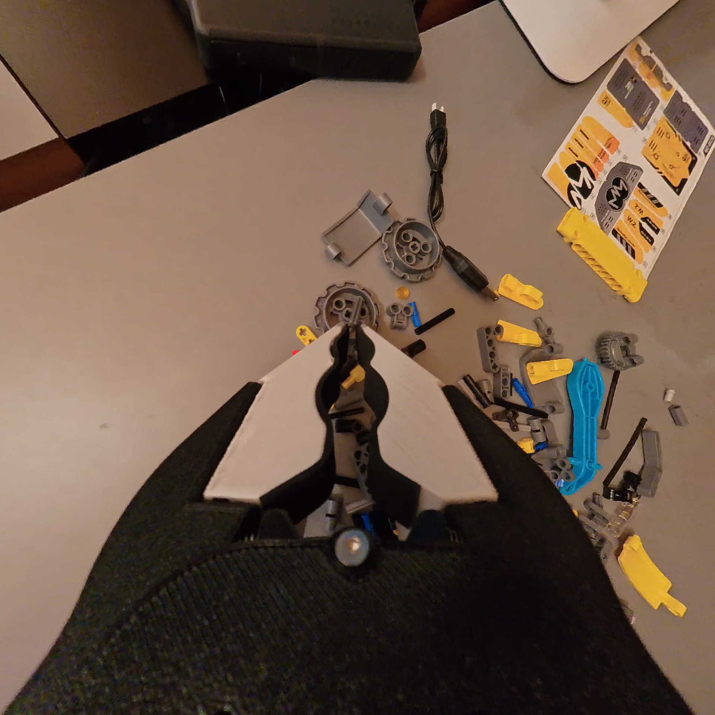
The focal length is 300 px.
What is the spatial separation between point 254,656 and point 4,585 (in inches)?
7.11

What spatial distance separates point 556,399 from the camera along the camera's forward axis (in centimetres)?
20.7

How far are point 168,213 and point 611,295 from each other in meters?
0.317

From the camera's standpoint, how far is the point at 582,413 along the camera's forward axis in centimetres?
21.1

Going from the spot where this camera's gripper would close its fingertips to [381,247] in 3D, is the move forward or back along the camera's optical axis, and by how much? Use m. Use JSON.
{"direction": "forward", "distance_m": 0.039}

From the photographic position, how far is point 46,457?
0.140 metres

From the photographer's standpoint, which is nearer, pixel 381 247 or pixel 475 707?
pixel 475 707

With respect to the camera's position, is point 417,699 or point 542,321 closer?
point 417,699

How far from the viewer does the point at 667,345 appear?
254 mm

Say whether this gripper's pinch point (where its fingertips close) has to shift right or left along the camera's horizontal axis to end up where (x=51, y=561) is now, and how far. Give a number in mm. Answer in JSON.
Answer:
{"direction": "left", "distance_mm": 141}

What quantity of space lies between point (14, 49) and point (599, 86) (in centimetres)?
39.2

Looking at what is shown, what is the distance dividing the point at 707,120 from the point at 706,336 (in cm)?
20.9

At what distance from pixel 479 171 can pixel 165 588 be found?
26.6cm

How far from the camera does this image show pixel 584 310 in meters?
0.233

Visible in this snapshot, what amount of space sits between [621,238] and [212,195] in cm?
31.0

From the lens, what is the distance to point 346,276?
0.184 meters

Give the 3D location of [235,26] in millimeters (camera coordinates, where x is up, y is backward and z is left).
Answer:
(169, -153, 62)

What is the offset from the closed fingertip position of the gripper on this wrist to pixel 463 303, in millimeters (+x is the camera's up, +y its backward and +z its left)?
(22, -52, -72)

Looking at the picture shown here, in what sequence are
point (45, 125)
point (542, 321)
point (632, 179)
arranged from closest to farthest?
point (45, 125)
point (542, 321)
point (632, 179)

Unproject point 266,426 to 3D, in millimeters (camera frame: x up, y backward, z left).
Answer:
(-18, -80, 24)

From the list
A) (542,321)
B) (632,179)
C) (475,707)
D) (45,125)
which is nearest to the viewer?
(475,707)

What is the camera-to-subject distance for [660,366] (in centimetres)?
25.0

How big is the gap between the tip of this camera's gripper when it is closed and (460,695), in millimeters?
129

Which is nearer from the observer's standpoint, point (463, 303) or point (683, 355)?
point (463, 303)

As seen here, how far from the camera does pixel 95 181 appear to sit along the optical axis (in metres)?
0.152

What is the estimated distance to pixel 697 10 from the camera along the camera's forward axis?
291 mm

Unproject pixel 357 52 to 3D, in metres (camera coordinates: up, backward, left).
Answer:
(0.178, -0.175, 0.000)
